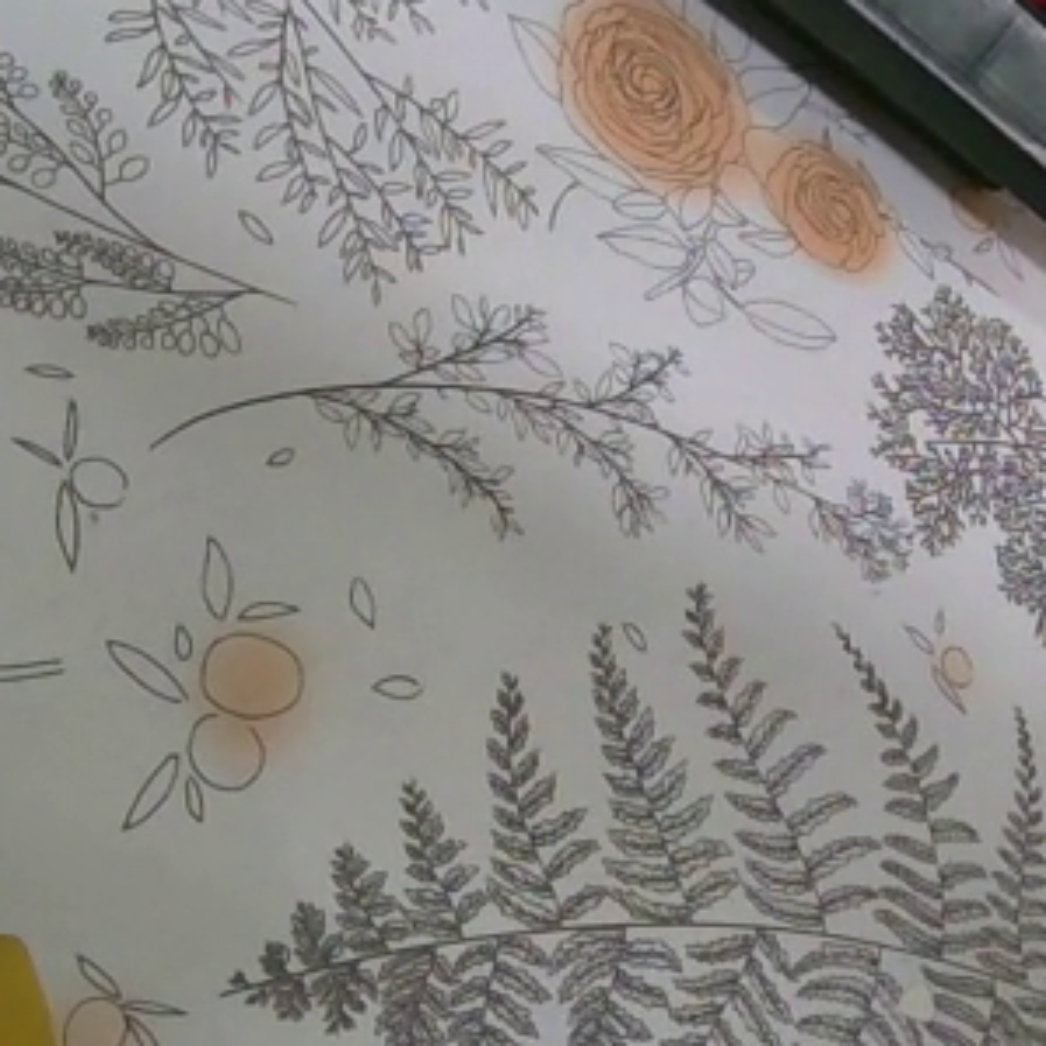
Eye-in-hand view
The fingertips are 88 millimetres off the work surface.
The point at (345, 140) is 0 millimetres above the work surface.
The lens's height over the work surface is 170 millimetres.
